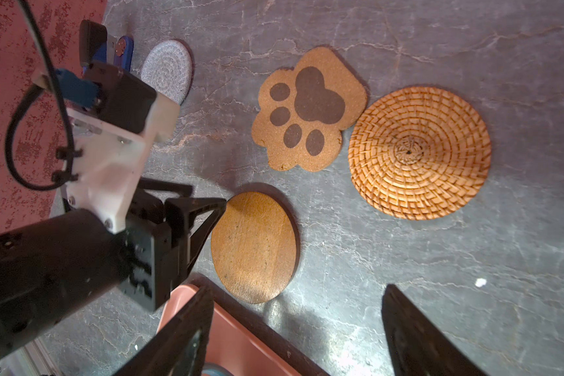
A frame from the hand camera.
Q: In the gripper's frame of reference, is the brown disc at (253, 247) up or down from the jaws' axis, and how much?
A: down by 8.5 cm
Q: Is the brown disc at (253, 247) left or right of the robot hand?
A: left
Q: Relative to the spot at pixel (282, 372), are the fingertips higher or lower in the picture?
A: higher
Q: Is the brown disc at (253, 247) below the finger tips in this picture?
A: no
